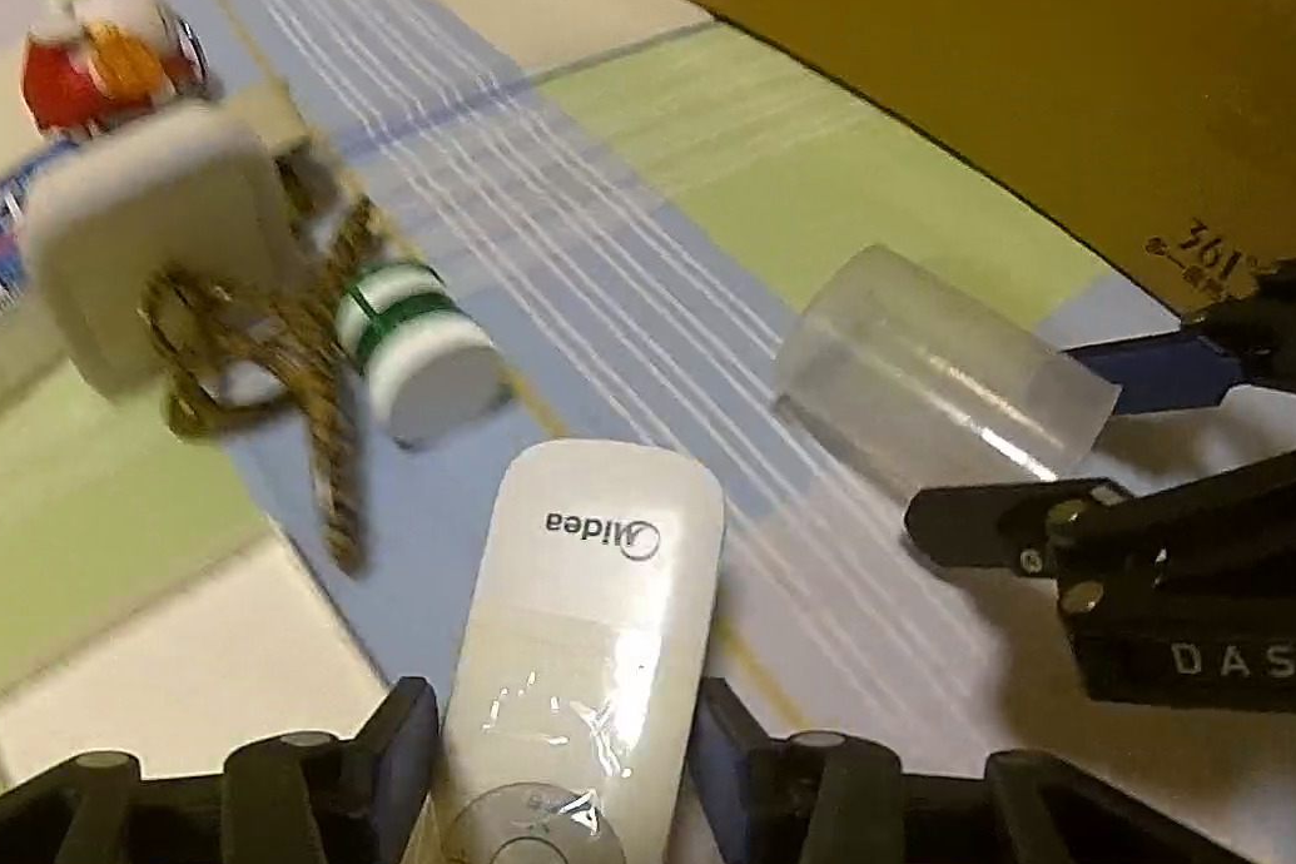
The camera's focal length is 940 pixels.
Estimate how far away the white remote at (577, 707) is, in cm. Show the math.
True size: about 3.9 cm
Opposite edges: (455, 682), (689, 730)
Apparent size = sqrt((689 - 455)^2 + (730 - 682)^2) = 239 px
Depth = focal length * true size / apparent size = 940 * 3.9 / 239 = 15.3 cm
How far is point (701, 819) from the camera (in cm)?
17.3
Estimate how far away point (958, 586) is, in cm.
20.3
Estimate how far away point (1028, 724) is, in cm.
18.5
